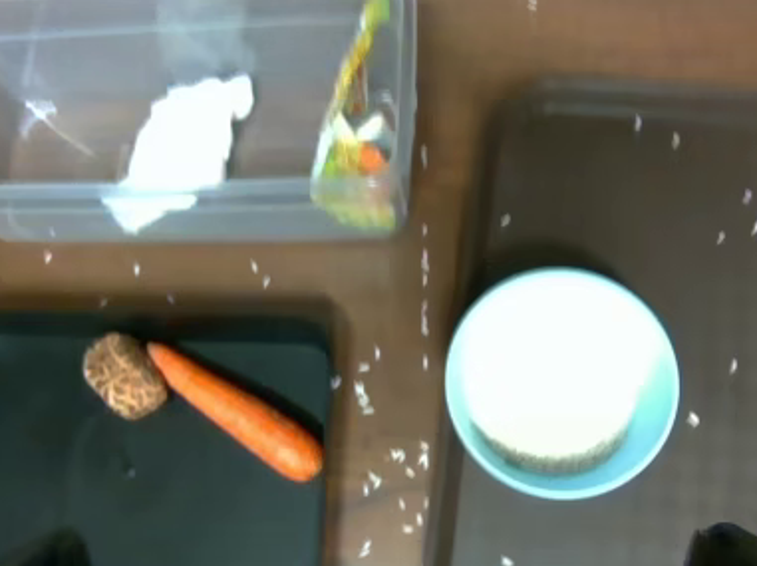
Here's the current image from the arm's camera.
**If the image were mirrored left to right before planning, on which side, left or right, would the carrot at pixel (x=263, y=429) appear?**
right

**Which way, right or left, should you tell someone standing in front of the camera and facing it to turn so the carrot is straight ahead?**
right

